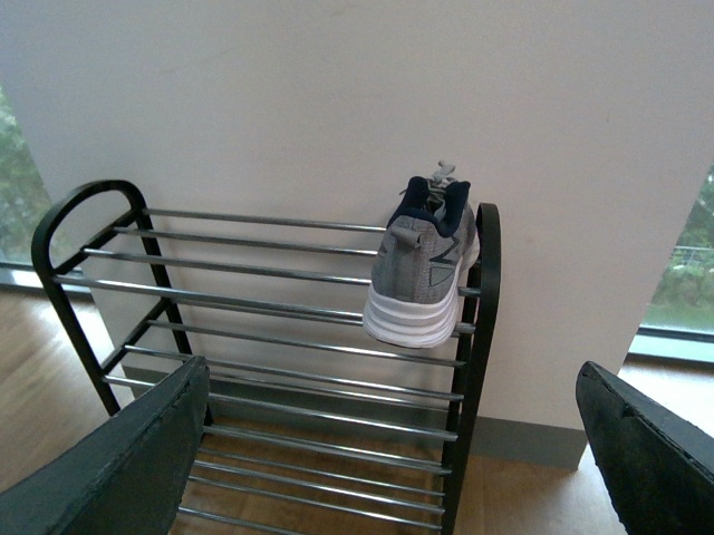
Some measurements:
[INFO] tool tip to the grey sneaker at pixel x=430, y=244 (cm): 24.3
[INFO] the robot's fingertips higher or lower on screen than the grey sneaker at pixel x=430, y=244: lower
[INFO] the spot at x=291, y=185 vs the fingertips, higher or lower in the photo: higher
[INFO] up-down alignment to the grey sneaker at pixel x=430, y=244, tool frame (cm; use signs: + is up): -8.0
